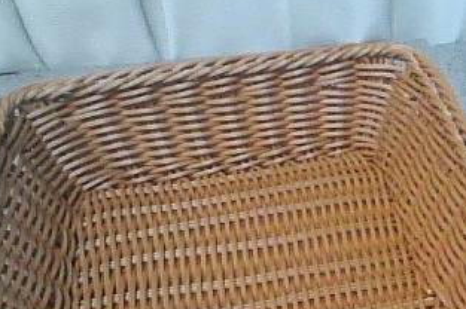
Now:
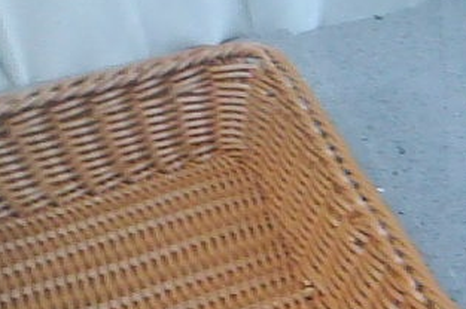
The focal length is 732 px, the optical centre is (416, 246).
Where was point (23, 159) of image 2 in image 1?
[167, 129]
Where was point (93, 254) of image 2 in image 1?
[222, 231]
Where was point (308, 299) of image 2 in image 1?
[429, 308]
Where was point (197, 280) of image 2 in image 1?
[320, 271]
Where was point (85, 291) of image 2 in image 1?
[211, 266]
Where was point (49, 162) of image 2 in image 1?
[192, 135]
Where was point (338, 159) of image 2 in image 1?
out of view
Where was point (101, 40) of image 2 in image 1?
[249, 27]
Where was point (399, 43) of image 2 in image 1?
out of view
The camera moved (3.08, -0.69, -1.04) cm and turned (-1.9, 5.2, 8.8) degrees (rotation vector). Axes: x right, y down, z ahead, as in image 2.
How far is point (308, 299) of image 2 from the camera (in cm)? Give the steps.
In image 1: (429, 308)
Lens distortion: small
Corrected for the turn = (429, 308) rotated by (1.9, -5.2, -8.8) degrees = (370, 286)
Shift in x = 370 - 308 = 62 px
Pixels from centre = 370 - 416 = -46 px
Depth = (focal length * move right - pixels from centre * move ahead) / shift = (732 * 3.08 - (-46) * (-1.04)) / 62 = (2254.56 - 47.84) / 62 = 2206.72 / 62 = 35.6 cm
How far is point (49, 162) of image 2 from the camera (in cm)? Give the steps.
In image 1: (192, 135)
Lens distortion: too large to triangulate
Depth: about 41.5 cm
